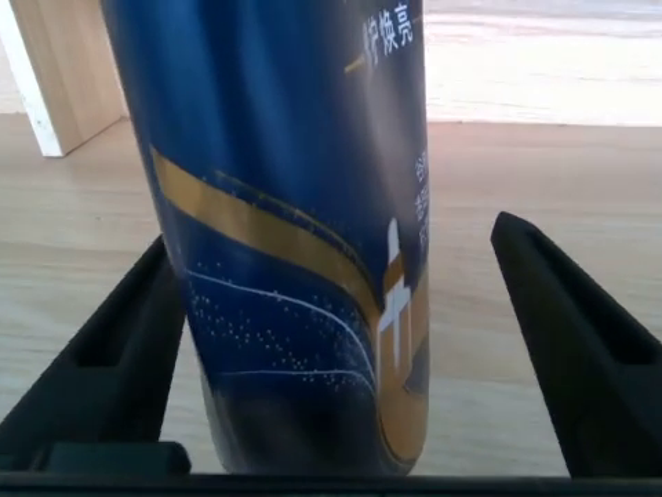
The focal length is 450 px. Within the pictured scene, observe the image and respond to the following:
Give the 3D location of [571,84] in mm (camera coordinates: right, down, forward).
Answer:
(180, -122, 339)

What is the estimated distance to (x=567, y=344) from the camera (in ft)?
0.290

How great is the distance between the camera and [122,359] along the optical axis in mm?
77

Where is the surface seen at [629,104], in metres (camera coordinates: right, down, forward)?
(0.223, -0.108, 0.340)

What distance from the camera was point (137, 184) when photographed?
25.2 centimetres

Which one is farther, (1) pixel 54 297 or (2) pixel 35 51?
(2) pixel 35 51

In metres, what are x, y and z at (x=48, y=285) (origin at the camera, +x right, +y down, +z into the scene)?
(-0.116, 0.015, 0.180)

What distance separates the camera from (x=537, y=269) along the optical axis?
3.98 inches

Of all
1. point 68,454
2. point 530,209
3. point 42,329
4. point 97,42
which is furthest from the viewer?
point 97,42

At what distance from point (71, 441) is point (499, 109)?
35.9cm

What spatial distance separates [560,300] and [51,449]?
0.092m

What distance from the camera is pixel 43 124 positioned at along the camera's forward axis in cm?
28.4

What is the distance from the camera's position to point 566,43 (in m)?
0.327

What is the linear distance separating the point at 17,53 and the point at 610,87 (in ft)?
1.349

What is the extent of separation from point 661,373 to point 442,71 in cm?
31.0

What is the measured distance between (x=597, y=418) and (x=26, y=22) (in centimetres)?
35.9

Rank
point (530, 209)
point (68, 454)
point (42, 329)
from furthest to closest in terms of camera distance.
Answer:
point (530, 209) > point (42, 329) > point (68, 454)

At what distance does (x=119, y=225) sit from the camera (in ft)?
0.709

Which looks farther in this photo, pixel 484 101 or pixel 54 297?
pixel 484 101

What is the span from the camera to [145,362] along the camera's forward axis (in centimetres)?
8.1

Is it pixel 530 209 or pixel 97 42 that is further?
pixel 97 42

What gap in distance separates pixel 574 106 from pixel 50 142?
37.5cm

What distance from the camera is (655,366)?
7.8 centimetres
